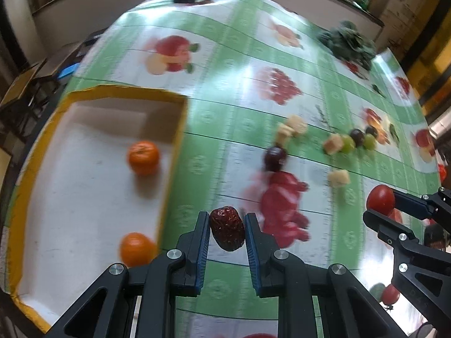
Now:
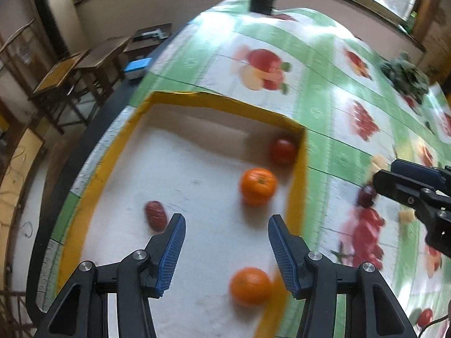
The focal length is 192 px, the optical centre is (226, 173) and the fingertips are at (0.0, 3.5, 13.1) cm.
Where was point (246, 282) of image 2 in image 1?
[129, 245]
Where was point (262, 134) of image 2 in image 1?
[156, 111]
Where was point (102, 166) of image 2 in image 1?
[33, 160]
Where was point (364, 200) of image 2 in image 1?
[272, 163]
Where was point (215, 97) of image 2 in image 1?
[111, 87]
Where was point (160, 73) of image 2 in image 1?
[81, 75]
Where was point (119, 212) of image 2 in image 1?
[47, 196]
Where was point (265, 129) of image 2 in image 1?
[158, 106]
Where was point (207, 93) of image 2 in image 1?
[106, 85]
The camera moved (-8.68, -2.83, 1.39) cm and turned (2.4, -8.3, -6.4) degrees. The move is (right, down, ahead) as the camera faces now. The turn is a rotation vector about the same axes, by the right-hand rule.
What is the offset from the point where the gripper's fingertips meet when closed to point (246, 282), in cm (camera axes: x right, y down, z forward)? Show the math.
Same point in image 1: (129, 245)
Lens distortion: too large to triangulate
Estimated depth ≈ 13.5 cm
Right of the camera ≈ 1.7 cm
Down from the camera ≈ 8.7 cm
From the fingertips = (right, down, depth) - fingertips = (1.7, 8.7, 13.5) - (0.0, 3.5, 13.1) = (1.7, 5.2, 0.4) cm
If I closed now, would that point be between the fingertips? no
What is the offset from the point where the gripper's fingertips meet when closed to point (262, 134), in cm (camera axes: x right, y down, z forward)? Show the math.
Same point in image 1: (156, 111)
Lens distortion: too large to triangulate
Estimated depth ≈ 21.5 cm
Right of the camera ≈ 4.2 cm
Down from the camera ≈ -4.5 cm
From the fingertips = (right, down, depth) - fingertips = (4.2, -4.5, 21.5) - (0.0, 3.5, 13.1) = (4.2, -8.0, 8.4) cm
If I closed now, would that point be between the fingertips? no
